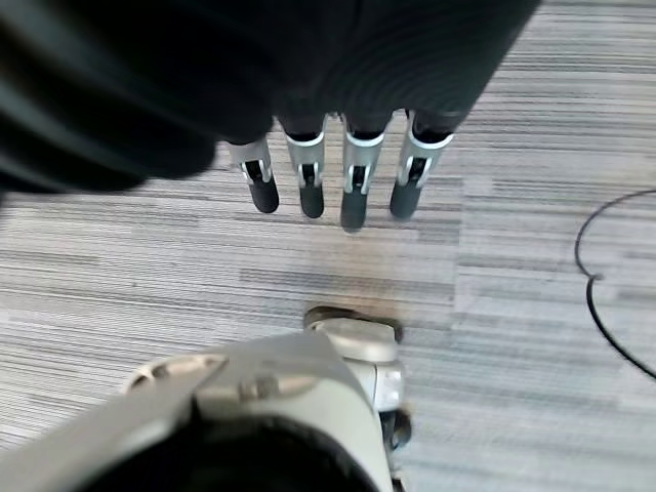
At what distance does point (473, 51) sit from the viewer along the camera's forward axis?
62 millimetres

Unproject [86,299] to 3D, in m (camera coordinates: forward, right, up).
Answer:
(0.651, -0.452, -0.076)

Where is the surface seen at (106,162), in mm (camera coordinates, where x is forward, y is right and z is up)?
(69, -44, 21)

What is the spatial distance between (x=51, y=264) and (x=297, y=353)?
0.640m

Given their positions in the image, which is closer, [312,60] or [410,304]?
[312,60]

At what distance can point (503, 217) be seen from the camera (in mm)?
554

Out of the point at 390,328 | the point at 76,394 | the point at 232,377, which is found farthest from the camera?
the point at 76,394

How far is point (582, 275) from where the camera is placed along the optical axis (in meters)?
0.547

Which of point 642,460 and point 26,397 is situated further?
point 26,397

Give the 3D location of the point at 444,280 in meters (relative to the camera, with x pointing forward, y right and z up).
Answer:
(0.575, 0.234, -0.033)

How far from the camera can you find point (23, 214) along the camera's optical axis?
2.160 feet

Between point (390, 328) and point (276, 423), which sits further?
point (390, 328)

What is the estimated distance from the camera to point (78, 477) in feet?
0.316

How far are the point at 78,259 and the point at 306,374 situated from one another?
665 mm

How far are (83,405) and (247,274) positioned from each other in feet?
1.416

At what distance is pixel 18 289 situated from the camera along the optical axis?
0.664 m

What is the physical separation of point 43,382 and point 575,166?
1071mm

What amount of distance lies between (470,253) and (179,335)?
0.562 meters

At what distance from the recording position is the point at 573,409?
1.840 feet

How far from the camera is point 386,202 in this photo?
1.877 feet

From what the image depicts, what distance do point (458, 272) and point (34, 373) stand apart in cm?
86.0

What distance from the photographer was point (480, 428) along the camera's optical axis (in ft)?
1.886

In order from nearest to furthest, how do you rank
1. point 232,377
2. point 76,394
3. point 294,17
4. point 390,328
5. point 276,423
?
point 294,17 → point 276,423 → point 232,377 → point 390,328 → point 76,394
